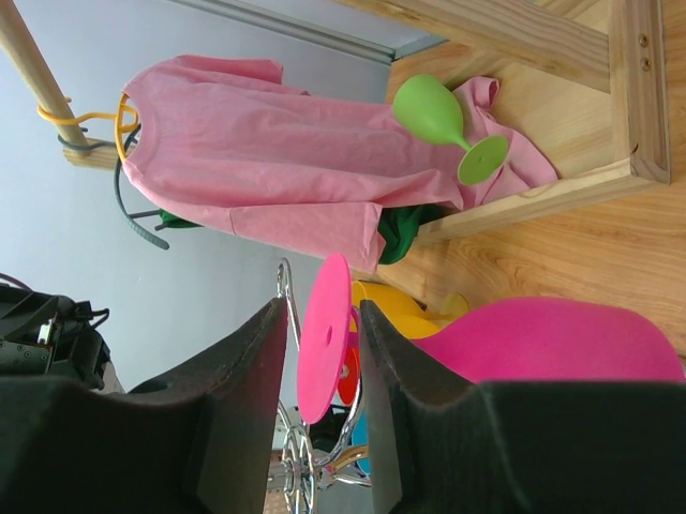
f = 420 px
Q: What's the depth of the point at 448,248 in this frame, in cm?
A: 66.3 cm
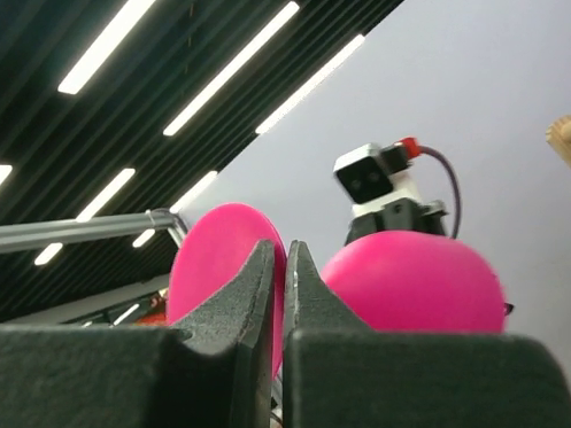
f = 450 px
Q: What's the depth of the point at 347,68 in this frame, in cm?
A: 86.0 cm
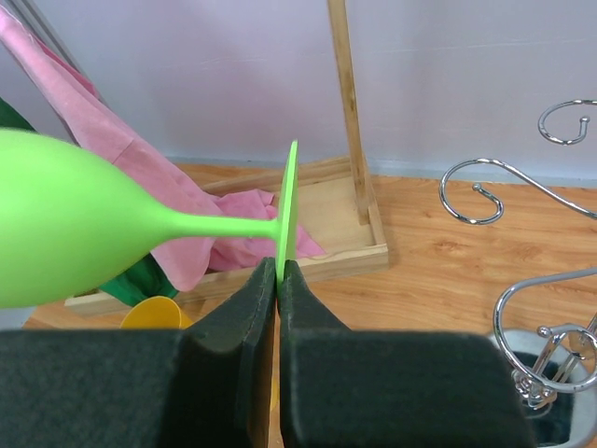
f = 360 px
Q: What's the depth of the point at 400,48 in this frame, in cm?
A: 55.5 cm
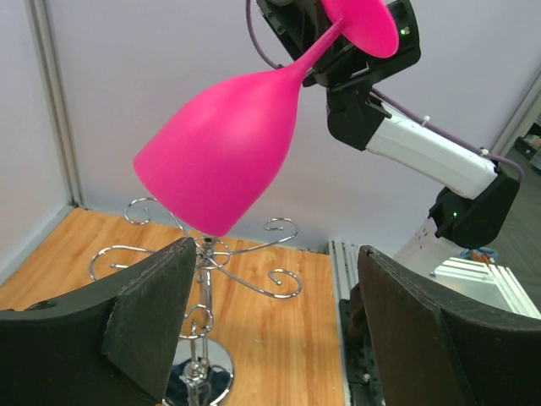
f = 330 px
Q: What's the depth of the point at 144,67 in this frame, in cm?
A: 71.4 cm
